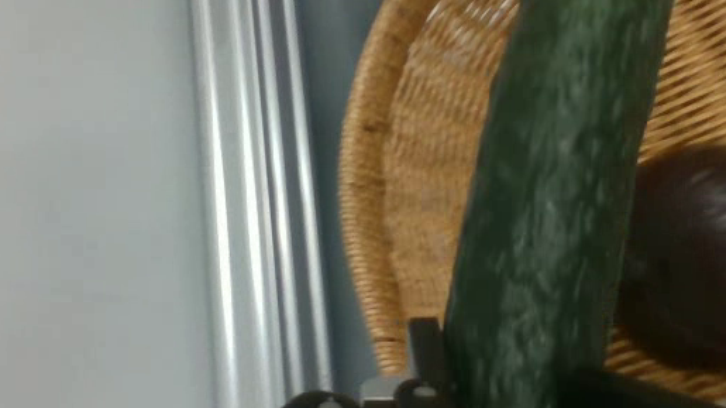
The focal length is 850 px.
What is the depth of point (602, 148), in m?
0.16
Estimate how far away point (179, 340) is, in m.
0.57
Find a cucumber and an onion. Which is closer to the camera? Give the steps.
Cucumber: pixel (565, 198), depth ~ 16.1 cm
Onion: pixel (714, 257), depth ~ 29.1 cm
Comparison: 16.1 < 29.1
Closer to the camera: cucumber
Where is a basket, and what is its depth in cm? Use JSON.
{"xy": [389, 156], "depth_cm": 38.7}
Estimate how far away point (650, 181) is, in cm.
30.9
